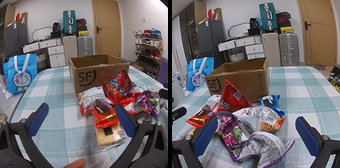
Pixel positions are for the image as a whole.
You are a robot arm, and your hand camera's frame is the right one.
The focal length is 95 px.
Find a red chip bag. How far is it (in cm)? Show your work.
Position in the image: (233, 100)
Endpoints: (221, 95), (251, 103)
Size in pixels = √((251 − 221)² + (103 − 95)²) = 31 px
True size ≈ 7.3 cm
Depth = focal length × true size / size in pixels = 95 × 7.3 / 31 = 22.4 cm
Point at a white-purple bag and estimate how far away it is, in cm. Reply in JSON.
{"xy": [264, 147], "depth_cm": 11.3}
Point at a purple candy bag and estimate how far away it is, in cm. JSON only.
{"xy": [230, 130], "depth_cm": 14.6}
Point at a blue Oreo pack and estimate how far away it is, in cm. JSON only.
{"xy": [271, 103], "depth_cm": 23.8}
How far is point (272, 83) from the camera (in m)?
0.395
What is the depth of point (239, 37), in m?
1.854
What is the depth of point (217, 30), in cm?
192.2
